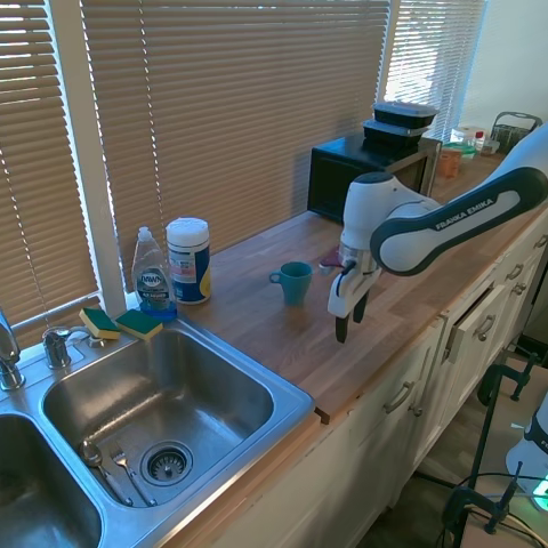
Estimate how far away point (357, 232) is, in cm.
84.0
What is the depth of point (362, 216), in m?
0.82
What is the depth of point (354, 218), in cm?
83.1
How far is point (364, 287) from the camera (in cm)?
92.9
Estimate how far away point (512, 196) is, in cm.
63.9
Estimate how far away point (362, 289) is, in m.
0.92
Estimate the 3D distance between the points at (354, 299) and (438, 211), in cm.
26.1
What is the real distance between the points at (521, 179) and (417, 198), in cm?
18.1
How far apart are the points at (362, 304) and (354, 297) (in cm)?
11.7
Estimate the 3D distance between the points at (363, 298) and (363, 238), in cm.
19.5
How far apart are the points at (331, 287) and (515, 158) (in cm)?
35.4
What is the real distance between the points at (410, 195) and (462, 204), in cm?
13.3
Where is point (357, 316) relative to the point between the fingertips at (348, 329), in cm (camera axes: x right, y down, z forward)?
2.6, -2.5, 2.2
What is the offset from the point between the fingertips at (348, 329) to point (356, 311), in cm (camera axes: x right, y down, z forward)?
2.2, -3.8, 1.7
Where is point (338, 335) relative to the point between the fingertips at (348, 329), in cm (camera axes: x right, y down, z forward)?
-3.2, 0.7, -3.9
